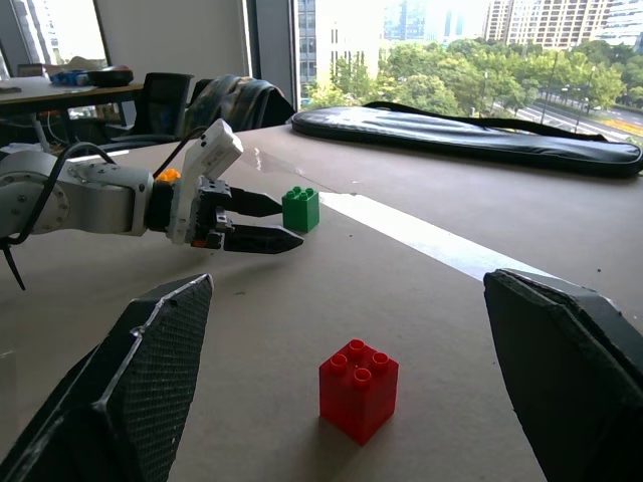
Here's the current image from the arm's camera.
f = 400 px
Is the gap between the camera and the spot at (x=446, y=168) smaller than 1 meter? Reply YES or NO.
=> YES
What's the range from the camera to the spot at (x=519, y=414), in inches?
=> 3.2 inches or so.
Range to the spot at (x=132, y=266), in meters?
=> Approximately 0.370 meters.
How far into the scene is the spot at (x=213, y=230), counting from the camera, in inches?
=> Depth: 13.8 inches.
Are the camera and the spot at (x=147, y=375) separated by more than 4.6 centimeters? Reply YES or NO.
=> YES
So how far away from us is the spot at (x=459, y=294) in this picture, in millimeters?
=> 316 millimeters, roughly.
